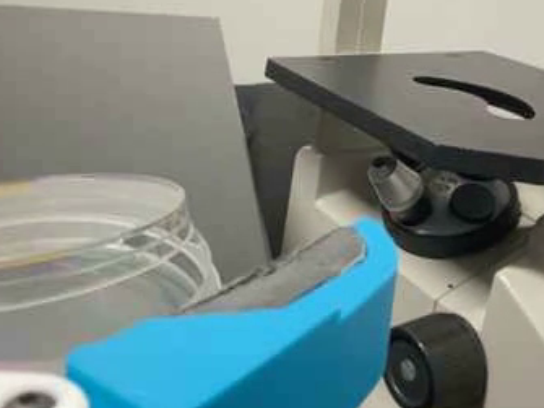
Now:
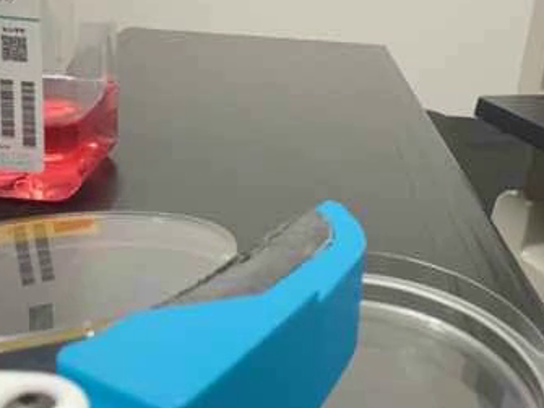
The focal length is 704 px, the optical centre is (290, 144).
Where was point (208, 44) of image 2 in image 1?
[31, 18]
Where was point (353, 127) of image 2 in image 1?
[152, 91]
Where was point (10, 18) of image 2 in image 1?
out of view
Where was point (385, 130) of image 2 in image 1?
[183, 93]
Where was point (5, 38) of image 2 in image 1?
out of view
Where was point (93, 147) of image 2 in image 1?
out of view
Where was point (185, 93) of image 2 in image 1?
out of view
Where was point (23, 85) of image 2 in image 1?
out of view
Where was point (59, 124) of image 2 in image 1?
out of view
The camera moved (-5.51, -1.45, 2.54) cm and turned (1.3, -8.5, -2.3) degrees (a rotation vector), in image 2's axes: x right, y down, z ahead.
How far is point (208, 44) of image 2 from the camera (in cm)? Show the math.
In image 1: (31, 18)
Lens distortion: small
With the camera's turn undone = (31, 18) rotated by (-1.3, 8.5, 2.3) degrees = (150, 31)
Parallax in x = 150 - 208 = -58 px
Pixels from centre = 150 - 290 = -140 px
Depth = (focal length * move right - pixels from centre * move ahead) / parallax = (704 * (-5.51) - (-140) * 2.54) / (-58) = (-3879.04 - (-355.6)) / (-58) = -3523.44 / (-58) = 60.7 cm
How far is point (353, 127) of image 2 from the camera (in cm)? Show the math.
In image 1: (152, 91)
Lens distortion: small
With the camera's turn undone = (152, 91) rotated by (-1.3, 8.5, 2.3) degrees = (260, 105)
Parallax in x = 260 - 353 = -93 px
Pixels from centre = 260 - 290 = -30 px
Depth = (focal length * move right - pixels from centre * move ahead) / parallax = (704 * (-5.51) - (-30) * 2.54) / (-93) = (-3879.04 - (-76.2)) / (-93) = -3802.84 / (-93) = 40.9 cm
